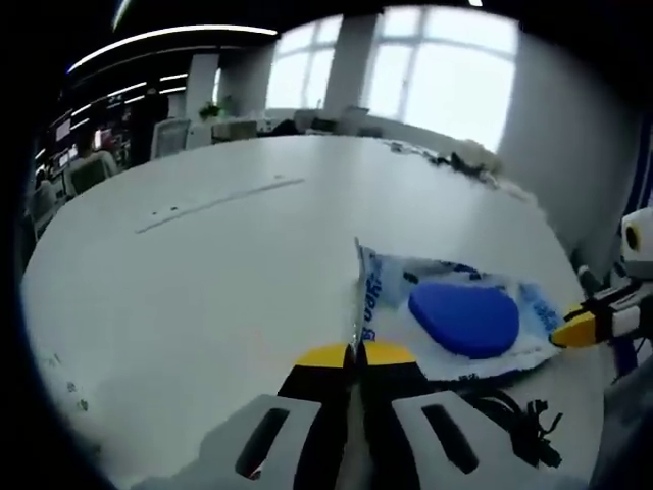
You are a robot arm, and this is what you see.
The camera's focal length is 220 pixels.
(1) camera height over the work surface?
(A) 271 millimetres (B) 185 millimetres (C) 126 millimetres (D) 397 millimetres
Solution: C
